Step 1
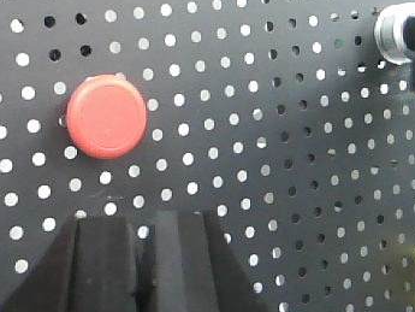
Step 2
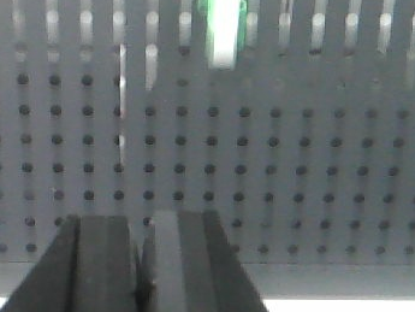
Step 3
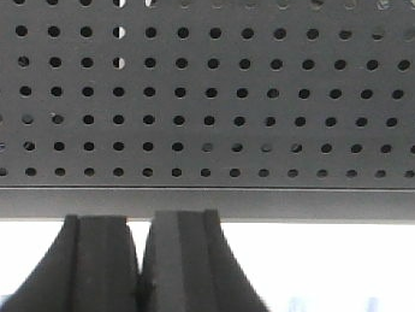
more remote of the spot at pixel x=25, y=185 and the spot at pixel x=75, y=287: The spot at pixel x=25, y=185.
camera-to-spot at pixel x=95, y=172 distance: 32.3 centimetres.
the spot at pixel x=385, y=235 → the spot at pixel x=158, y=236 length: 27.5 centimetres.
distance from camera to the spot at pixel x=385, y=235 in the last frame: 35.3 centimetres.
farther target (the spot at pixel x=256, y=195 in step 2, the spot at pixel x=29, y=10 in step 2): The spot at pixel x=256, y=195 in step 2.
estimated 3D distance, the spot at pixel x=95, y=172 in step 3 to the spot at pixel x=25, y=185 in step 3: 3.9 centimetres.
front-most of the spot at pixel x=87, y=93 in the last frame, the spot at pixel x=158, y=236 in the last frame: The spot at pixel x=158, y=236 in the last frame.
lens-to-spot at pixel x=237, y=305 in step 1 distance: 8.7 centimetres.
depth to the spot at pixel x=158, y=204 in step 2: 32.1 centimetres.
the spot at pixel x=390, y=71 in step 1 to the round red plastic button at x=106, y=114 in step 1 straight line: 20.2 centimetres.
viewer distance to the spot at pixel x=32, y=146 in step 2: 30.1 centimetres.
